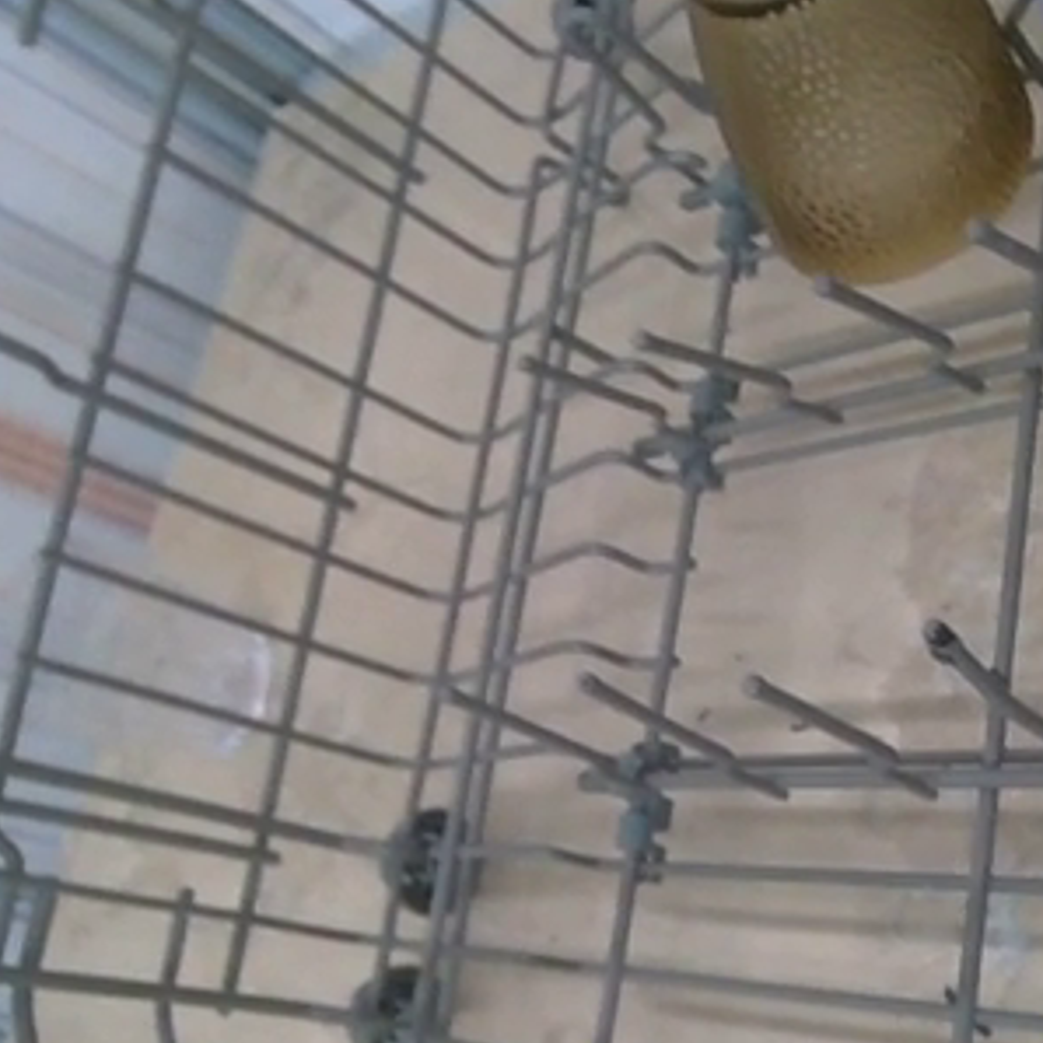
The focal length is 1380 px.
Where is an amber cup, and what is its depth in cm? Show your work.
Pixel: (859, 68)
Endpoints: (720, 115), (994, 19)
Size in pixels = √((994 - 720)² + (115 - 19)²) = 290 px
Real size ≈ 6.5 cm
Distance from the camera = focal length × real size / size in pixels = 1380 × 6.5 / 290 = 30.9 cm
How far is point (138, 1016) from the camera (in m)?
0.598
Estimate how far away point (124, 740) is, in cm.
68.0
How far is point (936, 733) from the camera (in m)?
0.365
